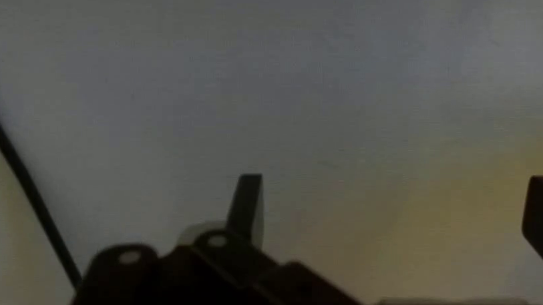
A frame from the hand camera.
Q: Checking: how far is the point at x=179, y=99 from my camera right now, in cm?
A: 26.9 centimetres.
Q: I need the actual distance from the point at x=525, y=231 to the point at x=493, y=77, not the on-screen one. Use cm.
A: 14.5 centimetres.
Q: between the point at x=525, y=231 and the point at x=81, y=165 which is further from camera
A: The point at x=81, y=165.
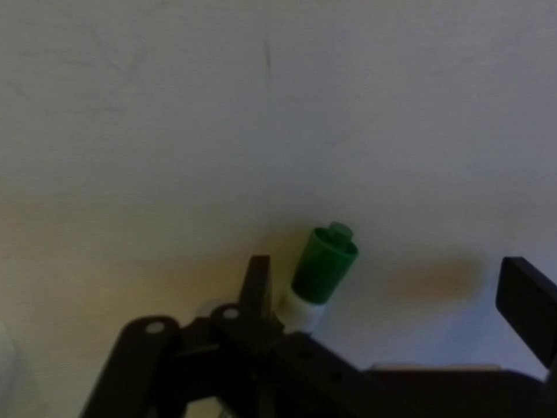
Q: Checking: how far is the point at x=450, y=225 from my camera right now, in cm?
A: 15.7 centimetres.
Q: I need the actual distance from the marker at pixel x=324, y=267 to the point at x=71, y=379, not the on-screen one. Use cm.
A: 12.8 centimetres.
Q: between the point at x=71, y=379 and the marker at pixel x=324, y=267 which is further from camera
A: The point at x=71, y=379.
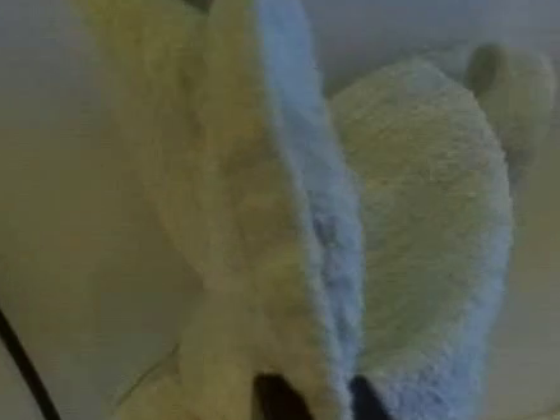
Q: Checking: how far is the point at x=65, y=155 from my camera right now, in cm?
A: 34.9 centimetres.
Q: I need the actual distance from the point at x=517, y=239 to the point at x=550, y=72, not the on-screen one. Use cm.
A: 6.9 centimetres.
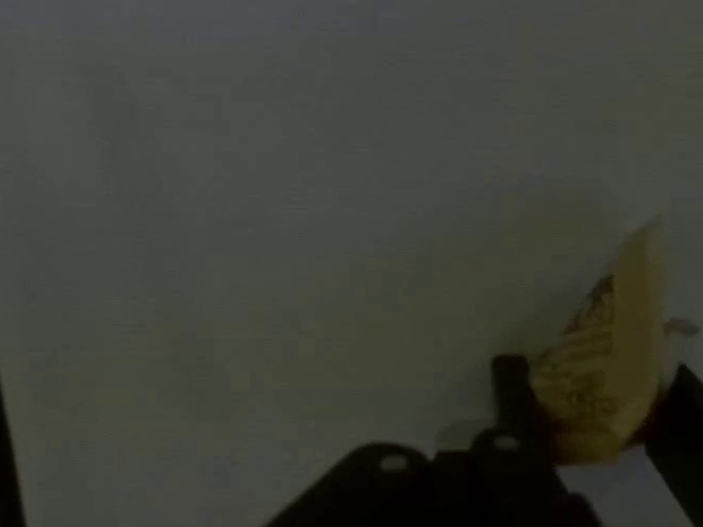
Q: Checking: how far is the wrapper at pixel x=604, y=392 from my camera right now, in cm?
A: 13.4 centimetres.
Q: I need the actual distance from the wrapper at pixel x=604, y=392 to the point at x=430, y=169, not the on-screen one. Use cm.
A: 5.6 centimetres.
